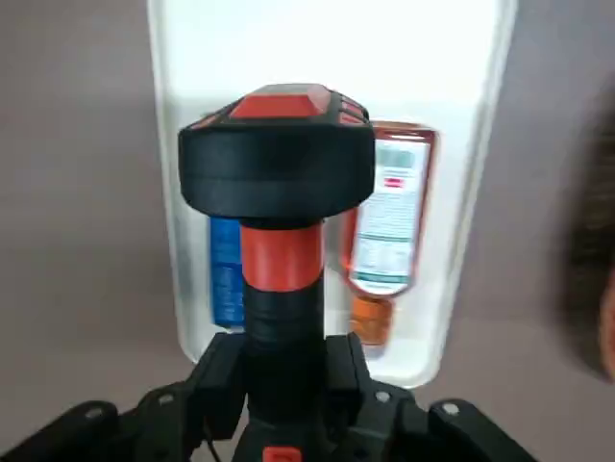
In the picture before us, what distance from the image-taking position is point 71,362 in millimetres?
429

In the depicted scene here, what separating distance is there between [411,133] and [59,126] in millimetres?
304

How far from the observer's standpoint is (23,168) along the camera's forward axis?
34.7 cm

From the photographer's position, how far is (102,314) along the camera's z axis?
0.40 meters

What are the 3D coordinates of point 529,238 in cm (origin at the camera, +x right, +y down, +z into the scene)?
(19.3, 0.3, 32.5)

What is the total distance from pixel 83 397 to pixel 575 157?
0.57 m

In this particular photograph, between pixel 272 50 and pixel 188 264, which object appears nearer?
pixel 272 50

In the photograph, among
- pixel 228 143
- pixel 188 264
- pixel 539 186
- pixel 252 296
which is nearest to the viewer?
pixel 228 143

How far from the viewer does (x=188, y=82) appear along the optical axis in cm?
30.4

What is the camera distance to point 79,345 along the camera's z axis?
418mm

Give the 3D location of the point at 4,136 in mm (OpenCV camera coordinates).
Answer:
(-279, -90, 336)

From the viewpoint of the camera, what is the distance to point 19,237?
37.4cm

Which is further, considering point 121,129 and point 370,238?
point 121,129

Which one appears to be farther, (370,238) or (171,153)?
(171,153)

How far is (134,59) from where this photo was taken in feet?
0.99

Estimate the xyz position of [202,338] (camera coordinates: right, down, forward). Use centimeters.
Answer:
(-11.6, 11.1, 39.7)

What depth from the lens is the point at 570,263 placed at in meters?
0.33

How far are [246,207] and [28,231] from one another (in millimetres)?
389

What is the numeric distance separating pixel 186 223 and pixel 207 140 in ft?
0.91

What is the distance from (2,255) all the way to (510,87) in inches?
19.86

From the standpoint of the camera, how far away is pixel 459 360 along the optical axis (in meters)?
0.38

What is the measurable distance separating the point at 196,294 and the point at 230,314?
0.262 feet

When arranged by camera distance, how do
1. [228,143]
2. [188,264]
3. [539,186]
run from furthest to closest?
1. [188,264]
2. [539,186]
3. [228,143]
